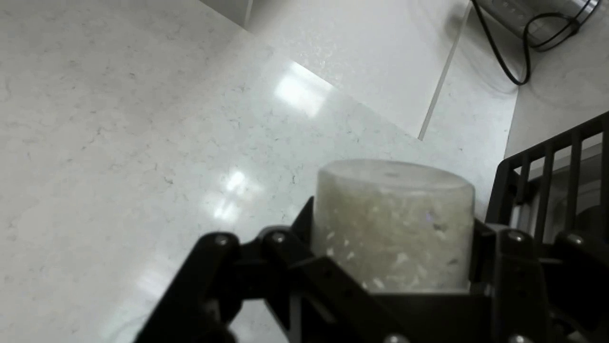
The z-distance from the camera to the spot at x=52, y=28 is 17.5 in.
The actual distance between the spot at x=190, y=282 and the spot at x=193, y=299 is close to 0.3 in.
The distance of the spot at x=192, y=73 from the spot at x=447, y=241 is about 17.7 in.
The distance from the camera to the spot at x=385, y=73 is 24.5 in.
